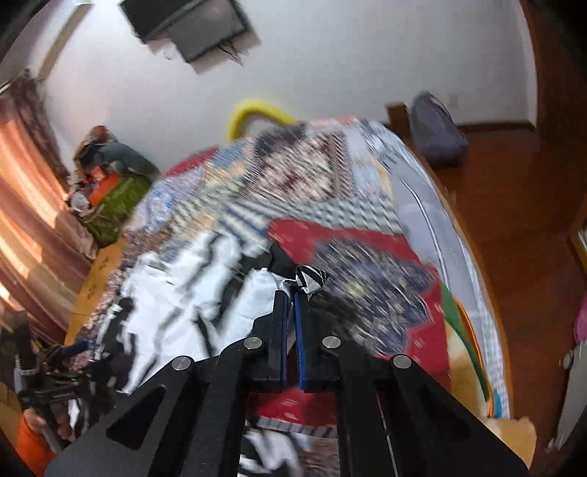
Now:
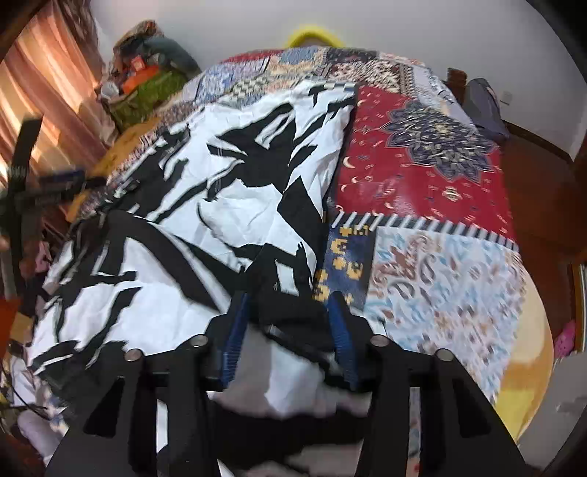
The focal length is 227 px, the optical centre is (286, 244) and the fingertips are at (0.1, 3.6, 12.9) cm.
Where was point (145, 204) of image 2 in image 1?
[119, 378]
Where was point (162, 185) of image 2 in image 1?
[126, 359]
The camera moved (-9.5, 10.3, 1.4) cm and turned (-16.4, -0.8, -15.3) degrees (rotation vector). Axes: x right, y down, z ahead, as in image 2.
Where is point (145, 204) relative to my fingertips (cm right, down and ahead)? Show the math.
Same point in image 1: (119, 378)
Lens distortion: too large to triangulate
Depth ≈ 23.5 cm
Right of the camera ≈ -17.3 cm
Down from the camera ≈ -4.8 cm
From the fingertips = (right, down, depth) − fingertips = (-17.3, -4.8, 23.5) − (0.1, 3.6, 12.9) = (-17.4, -8.4, 10.6) cm
Between the fingers? no
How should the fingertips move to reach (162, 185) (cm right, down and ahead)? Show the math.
Same point in image 1: (126, 359)
Lens distortion: too large to triangulate
Depth ≈ 24.6 cm
Right of the camera ≈ -15.5 cm
Down from the camera ≈ -7.4 cm
From the fingertips = (right, down, depth) − fingertips = (-15.5, -7.4, 24.6) − (0.1, 3.6, 12.9) = (-15.6, -11.0, 11.7) cm
Between the fingers? no
